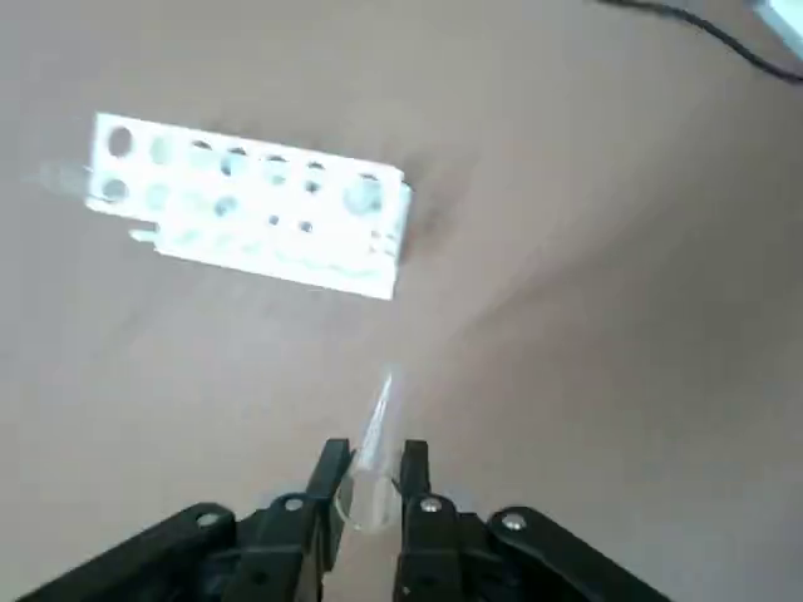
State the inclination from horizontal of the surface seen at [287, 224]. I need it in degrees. 1 degree.
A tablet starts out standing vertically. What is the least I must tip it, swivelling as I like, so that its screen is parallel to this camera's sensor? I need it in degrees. 82 degrees.
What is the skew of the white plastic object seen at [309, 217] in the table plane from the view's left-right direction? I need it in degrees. 11 degrees.
